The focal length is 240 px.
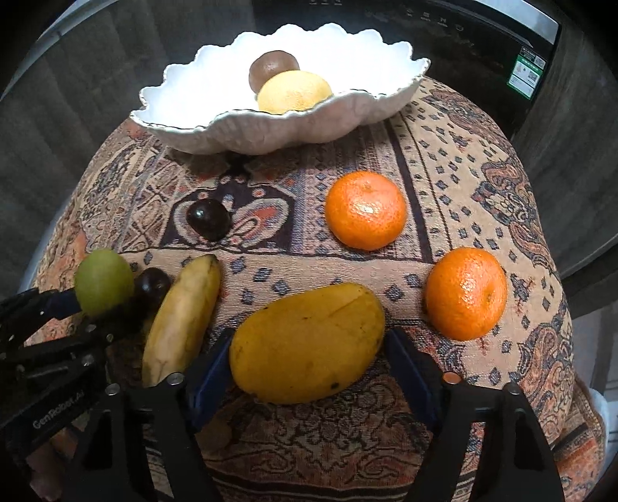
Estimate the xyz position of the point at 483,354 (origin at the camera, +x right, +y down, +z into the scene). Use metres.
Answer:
(0.102, 0.053, 0.108)

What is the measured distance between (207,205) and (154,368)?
10.2cm

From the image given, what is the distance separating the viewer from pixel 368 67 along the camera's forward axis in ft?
0.650

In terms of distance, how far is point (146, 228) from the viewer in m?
0.160

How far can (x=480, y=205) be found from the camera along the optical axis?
149mm

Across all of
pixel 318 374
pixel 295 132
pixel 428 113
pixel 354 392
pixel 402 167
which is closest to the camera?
pixel 318 374

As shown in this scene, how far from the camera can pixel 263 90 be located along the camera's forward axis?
0.141 metres

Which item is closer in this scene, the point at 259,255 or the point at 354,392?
the point at 354,392

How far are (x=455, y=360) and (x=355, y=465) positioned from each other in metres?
0.080

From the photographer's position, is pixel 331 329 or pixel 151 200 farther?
pixel 151 200

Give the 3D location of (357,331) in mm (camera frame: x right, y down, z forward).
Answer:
(19, 27, 95)

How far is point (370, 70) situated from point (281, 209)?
0.676 feet

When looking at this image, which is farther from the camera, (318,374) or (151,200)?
(151,200)

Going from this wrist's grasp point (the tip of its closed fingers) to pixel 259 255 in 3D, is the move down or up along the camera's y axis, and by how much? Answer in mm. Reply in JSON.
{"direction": "up", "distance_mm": 43}

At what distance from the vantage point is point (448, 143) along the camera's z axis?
0.179 m

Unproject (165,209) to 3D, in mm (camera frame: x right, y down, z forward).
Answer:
(-120, -46, 165)

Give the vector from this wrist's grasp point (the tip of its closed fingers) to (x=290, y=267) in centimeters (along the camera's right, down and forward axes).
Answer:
(-1.4, -3.5, 1.1)

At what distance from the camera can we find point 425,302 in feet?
0.409

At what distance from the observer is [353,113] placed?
0.398 feet

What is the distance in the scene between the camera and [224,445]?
8.9 cm

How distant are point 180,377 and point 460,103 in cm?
38.0

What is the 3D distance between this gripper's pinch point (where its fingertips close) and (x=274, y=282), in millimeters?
36

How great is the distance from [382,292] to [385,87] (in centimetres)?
20.2

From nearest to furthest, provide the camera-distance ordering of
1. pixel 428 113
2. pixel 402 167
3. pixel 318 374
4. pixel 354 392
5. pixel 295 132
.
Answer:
pixel 318 374 < pixel 354 392 < pixel 295 132 < pixel 402 167 < pixel 428 113

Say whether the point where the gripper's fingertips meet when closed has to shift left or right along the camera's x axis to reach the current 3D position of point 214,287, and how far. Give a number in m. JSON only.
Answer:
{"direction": "left", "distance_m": 0.054}

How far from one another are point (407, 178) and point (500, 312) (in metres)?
0.117

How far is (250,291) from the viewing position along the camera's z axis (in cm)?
13.5
